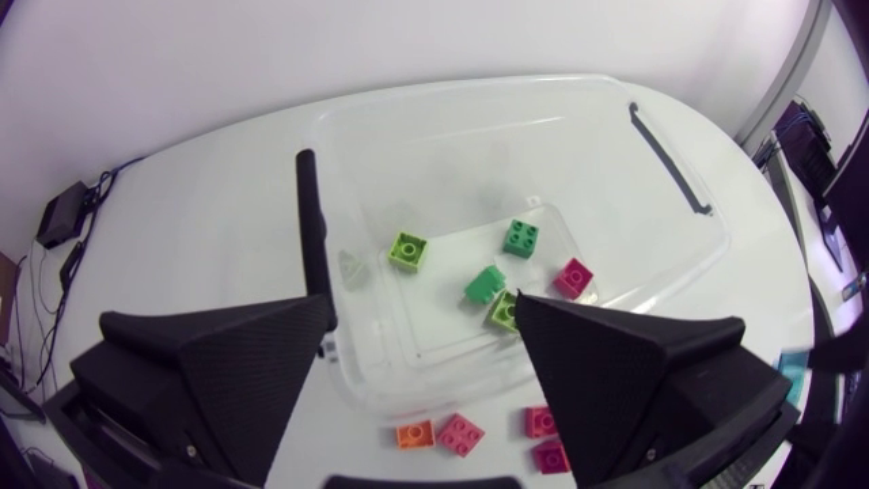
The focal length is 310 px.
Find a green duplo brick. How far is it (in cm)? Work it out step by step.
Position in the image: (481, 291)
Endpoints: (472, 300), (500, 271)
Span in pixels = sqrt((500 - 472)^2 + (300 - 271)^2) = 40 px
Real span: about 3.9 cm
Depth = focal length * real span / span in pixels = 310 * 3.9 / 40 = 30.2 cm
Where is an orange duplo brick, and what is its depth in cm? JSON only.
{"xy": [414, 435], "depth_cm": 22.3}
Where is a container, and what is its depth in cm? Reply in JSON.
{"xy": [451, 158], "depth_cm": 25.2}
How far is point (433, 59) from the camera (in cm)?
46.3
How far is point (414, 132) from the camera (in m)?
0.221
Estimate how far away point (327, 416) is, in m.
0.244
